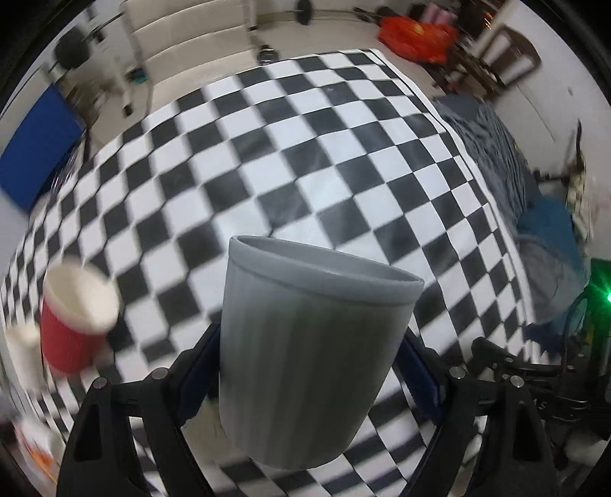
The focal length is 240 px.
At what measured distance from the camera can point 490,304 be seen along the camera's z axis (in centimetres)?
23.9

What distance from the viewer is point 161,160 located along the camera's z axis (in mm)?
215

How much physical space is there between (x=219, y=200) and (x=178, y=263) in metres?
0.07

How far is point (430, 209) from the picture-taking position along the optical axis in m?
0.24

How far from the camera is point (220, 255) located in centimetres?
21.0

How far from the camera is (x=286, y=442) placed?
70 millimetres

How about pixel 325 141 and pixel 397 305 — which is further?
pixel 325 141

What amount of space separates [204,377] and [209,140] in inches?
9.55

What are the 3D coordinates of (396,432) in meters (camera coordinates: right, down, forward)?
(0.103, 0.200, 0.202)

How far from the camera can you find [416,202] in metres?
0.24

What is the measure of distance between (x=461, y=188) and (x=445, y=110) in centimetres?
97.7

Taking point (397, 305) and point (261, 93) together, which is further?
point (261, 93)

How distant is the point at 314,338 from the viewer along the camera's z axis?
61 mm

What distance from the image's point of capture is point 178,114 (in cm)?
22.6

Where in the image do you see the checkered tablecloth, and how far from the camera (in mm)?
(306,161), 233 mm

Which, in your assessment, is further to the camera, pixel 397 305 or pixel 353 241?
pixel 353 241

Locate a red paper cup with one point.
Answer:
(75, 325)

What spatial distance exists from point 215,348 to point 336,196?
7.36 inches

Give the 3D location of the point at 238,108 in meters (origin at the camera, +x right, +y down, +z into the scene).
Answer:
(-0.084, -0.185, 0.235)
